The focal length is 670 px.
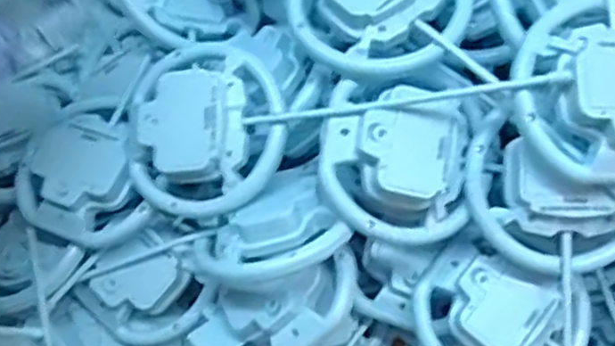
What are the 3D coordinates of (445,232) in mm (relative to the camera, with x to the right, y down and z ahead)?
(78, 34, 383)

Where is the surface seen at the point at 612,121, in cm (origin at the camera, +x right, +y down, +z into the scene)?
(14.9, -2.5, 33.1)

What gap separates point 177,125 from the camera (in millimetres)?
395

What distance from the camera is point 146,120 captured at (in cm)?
40.2

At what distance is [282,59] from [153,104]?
83 mm

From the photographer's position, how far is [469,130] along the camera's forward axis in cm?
38.8

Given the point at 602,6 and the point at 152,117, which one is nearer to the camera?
the point at 602,6

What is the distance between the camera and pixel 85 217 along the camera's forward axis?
0.42 meters

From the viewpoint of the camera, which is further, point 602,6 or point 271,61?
point 271,61

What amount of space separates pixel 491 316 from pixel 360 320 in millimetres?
93

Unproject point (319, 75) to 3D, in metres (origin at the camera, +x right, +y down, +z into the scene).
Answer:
(0.007, -0.059, 0.414)

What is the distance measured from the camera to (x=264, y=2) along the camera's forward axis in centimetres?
49.0

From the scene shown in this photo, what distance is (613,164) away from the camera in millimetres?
340

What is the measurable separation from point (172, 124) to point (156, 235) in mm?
86

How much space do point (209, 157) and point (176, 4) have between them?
0.440 ft

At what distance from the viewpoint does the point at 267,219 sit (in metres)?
0.38

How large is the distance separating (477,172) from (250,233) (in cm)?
13.3

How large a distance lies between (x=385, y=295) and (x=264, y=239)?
92 millimetres

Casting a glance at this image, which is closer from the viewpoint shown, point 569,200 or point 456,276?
point 569,200

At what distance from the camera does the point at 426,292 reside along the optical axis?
15.87 inches

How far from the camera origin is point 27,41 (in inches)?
14.20
